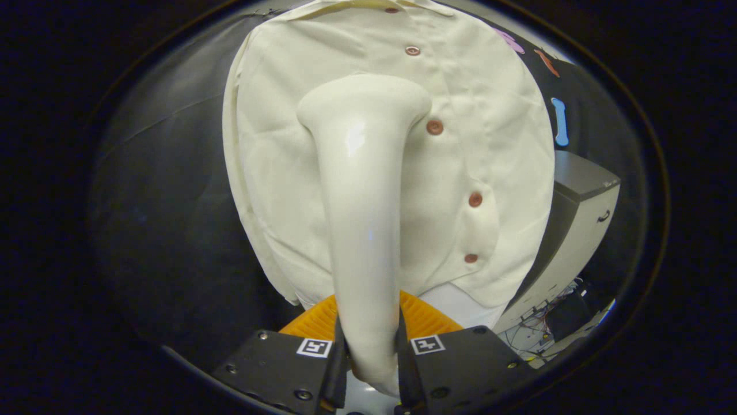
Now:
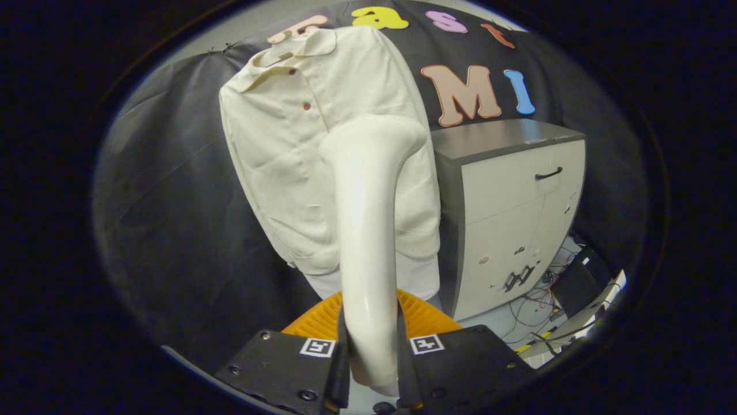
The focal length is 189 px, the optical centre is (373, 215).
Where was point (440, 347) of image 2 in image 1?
on the gripper
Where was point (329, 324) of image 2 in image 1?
on the gripper
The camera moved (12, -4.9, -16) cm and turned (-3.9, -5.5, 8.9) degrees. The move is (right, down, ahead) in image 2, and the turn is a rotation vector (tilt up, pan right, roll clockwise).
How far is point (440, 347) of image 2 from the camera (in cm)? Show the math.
In image 1: it moves with the camera, so can't triangulate
Estimated depth: about 5.8 cm
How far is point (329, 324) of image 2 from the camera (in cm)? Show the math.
In image 1: it moves with the camera, so can't triangulate
Estimated depth: about 9.0 cm
